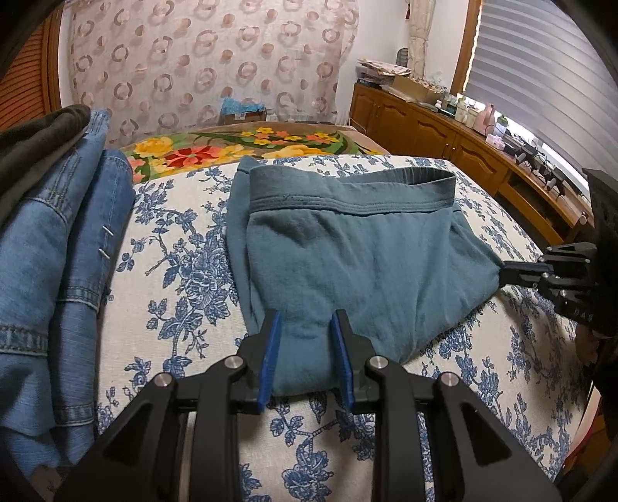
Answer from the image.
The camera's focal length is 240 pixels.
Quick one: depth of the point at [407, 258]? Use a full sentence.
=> Measured from the camera, the point at [407, 258] is 0.142 m away.
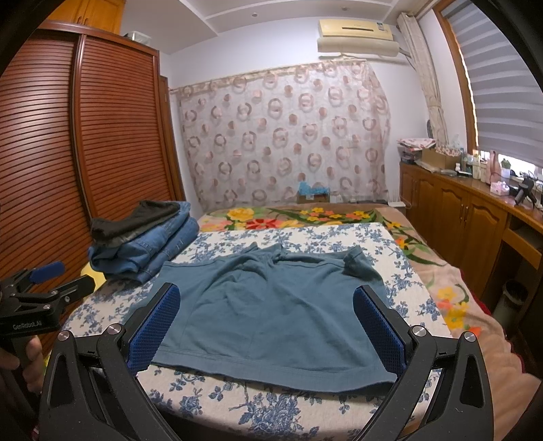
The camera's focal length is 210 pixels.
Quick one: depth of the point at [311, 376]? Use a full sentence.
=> Measured from the camera, the point at [311, 376] is 0.183 m away.
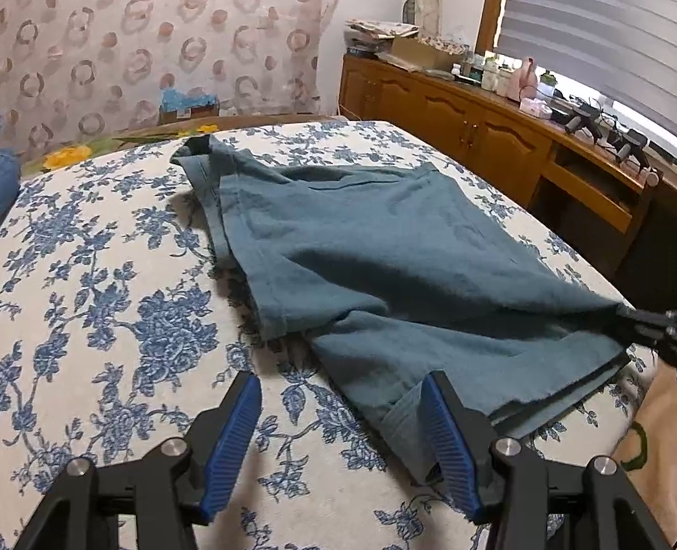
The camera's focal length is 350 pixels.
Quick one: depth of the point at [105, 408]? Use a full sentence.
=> Measured from the camera, the point at [105, 408] is 0.127 m away.
